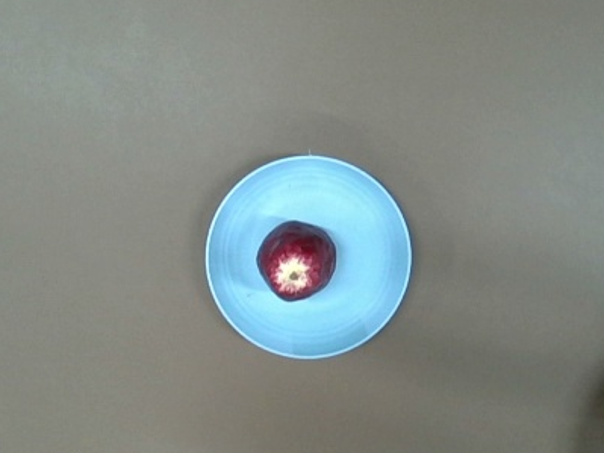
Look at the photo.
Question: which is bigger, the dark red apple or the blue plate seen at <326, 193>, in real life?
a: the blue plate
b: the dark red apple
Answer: a

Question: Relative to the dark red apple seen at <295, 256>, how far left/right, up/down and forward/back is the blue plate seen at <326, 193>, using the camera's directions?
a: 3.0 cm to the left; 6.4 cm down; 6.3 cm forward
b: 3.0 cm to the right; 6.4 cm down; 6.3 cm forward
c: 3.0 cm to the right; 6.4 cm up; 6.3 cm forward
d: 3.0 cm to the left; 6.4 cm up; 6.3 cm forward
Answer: c

